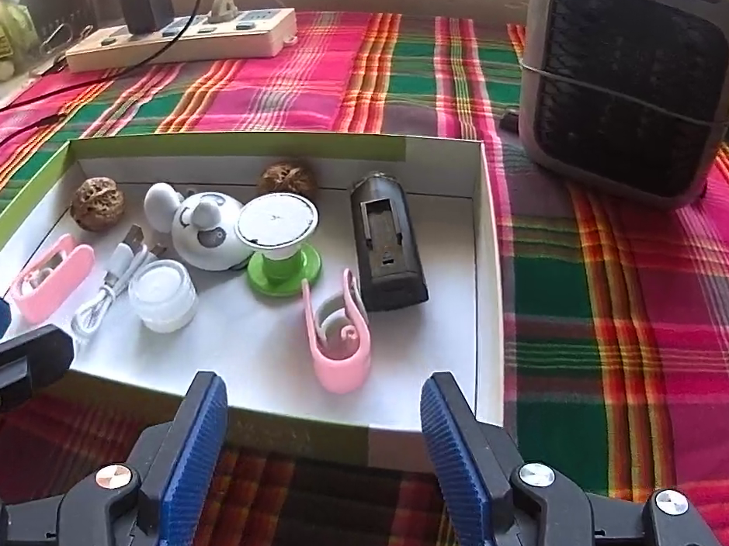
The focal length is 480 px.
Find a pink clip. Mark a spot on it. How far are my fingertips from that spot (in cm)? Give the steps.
Where the fingertips would meet: pixel (323, 395), depth ≈ 12.9 cm
Pink clip: pixel (338, 330), depth ≈ 17.6 cm
Ahead = object depth - fingertip depth = 17.6 - 12.9 = 4.7 cm
Right of the fingertips ≈ 0.6 cm
Down from the fingertips ≈ -1.2 cm
Distance = √(ahead² + right² + down²) = √(4.7² + 0.6² + (-1.2)²) = 4.9 cm
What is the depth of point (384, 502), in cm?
14.2
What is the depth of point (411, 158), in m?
0.227
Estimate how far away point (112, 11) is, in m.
0.591
